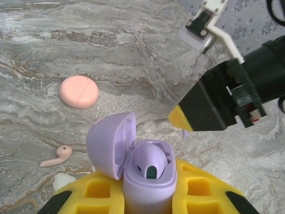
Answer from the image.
Based on this photo, what's the distance between the case at column 149, row 179 and pixel column 201, row 54, in m? The direct distance between the case at column 149, row 179 and pixel column 201, row 54 works out to 0.455m.
If I drew a straight line from pixel column 251, row 56 to pixel column 247, row 179, how long would it be, in m? The distance of pixel column 251, row 56 from pixel column 247, row 179 is about 0.207m.
Depth reading at the case at column 149, row 179, in m? Along the camera's viewing axis, the case at column 149, row 179 is 0.060m out.
How far apart, point to point, are pixel column 53, row 68 and pixel column 250, row 120, in m? distance from pixel column 53, row 68 to pixel column 250, row 120 is roughly 0.261m
What's the camera's distance to pixel column 119, row 117, in m? The depth of pixel column 119, row 117 is 0.072m.
Tell me the distance from the viewpoint to pixel column 251, row 56. (Unit: m) The camera sees pixel column 251, row 56 at a depth of 0.179m.
